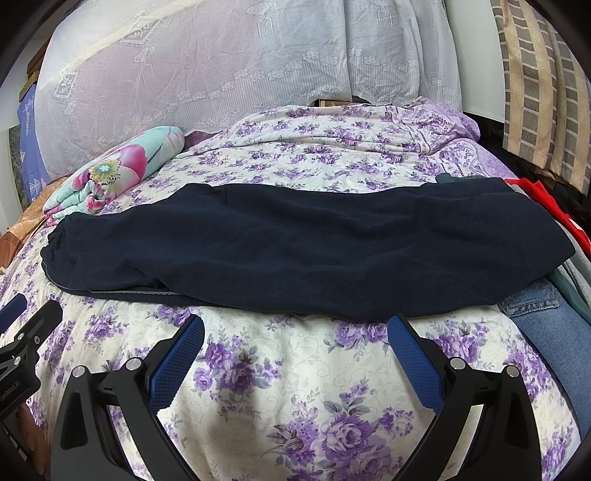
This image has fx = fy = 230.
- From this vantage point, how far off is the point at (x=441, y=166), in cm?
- 41.6 centimetres.
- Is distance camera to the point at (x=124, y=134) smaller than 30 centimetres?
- Nope.
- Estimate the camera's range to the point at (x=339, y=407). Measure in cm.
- 10.8 centimetres.
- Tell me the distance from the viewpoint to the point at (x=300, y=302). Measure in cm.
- 15.8 centimetres.
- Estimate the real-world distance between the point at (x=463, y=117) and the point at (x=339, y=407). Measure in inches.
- 31.2 inches.
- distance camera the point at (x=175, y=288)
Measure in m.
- 0.169 metres.
